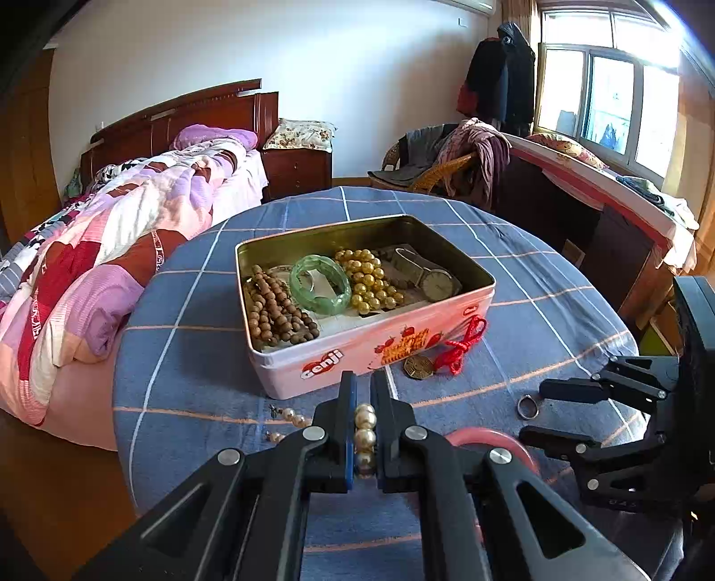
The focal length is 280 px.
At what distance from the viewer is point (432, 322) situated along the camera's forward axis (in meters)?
0.192

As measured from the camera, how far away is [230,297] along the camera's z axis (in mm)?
247

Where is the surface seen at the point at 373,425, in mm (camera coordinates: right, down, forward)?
(5, 39, 86)

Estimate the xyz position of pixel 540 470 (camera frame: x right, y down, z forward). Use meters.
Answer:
(0.118, 0.106, 0.127)

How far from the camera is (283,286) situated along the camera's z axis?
231mm

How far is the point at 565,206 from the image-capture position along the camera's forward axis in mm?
1179

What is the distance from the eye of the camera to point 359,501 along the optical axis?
11.9 cm

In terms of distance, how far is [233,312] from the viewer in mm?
233

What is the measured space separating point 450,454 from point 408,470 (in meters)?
0.013

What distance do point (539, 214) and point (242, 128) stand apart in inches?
82.44

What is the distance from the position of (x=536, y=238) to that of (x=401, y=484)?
44.8 cm

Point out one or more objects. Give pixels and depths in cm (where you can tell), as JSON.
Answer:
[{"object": "big window", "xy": [612, 98]}, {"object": "white wall", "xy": [335, 58]}, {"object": "bed", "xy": [133, 214], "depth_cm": 53.3}, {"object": "pink patchwork blanket", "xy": [90, 267]}, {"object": "wicker chair", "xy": [442, 173], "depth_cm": 98.9}]

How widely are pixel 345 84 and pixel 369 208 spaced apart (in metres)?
2.134

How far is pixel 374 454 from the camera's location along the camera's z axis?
0.267 feet

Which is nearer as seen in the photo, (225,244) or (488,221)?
(225,244)

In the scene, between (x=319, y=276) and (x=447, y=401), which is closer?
(x=447, y=401)

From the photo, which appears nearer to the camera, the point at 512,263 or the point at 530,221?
the point at 512,263

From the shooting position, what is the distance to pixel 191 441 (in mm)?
133
